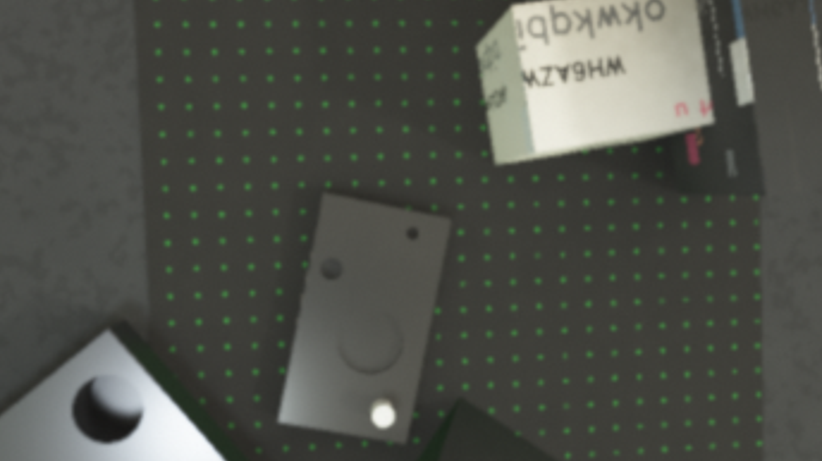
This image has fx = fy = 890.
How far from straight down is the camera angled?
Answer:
5 deg
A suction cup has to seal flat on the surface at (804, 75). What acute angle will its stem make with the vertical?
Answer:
10 deg
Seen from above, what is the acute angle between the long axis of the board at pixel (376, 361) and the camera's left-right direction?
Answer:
79 deg
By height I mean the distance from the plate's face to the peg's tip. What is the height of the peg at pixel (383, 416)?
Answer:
13mm
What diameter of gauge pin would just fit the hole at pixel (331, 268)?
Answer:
9mm
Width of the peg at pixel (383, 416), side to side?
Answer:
8mm
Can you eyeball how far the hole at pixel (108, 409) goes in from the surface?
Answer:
28mm
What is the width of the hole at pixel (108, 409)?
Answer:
27mm
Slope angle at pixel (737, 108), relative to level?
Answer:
80 deg
